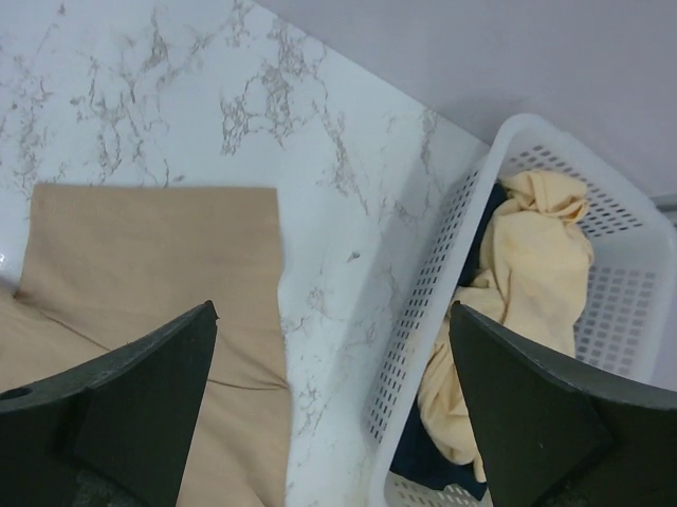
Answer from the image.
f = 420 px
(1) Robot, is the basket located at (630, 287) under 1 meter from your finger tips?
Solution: yes
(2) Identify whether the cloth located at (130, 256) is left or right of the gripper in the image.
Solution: left
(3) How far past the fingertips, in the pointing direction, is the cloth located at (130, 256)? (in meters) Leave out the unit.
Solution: 0.133
